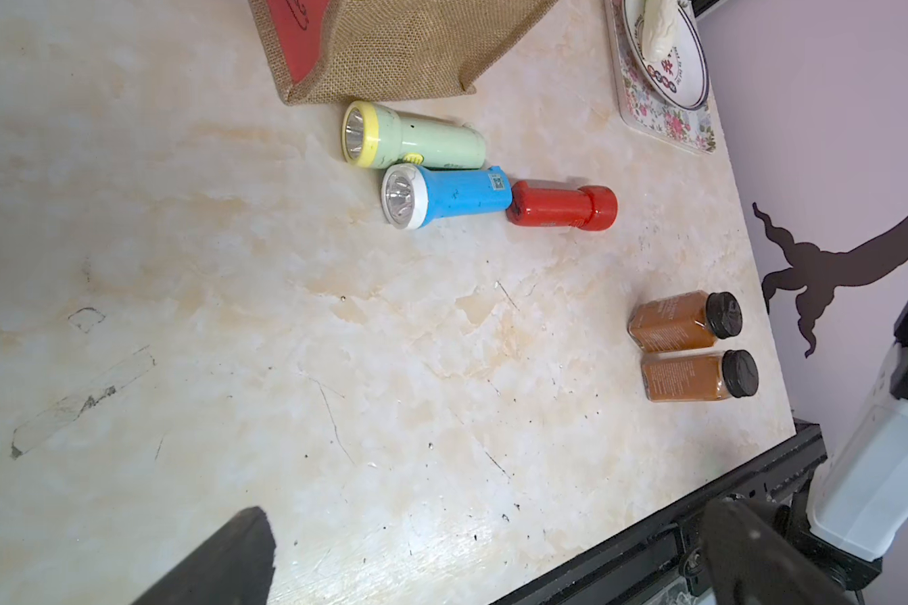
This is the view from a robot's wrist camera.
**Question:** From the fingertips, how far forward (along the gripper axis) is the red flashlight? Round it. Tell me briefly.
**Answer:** About 0.38 meters.

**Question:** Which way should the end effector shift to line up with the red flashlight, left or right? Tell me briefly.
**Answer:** Looks like right.

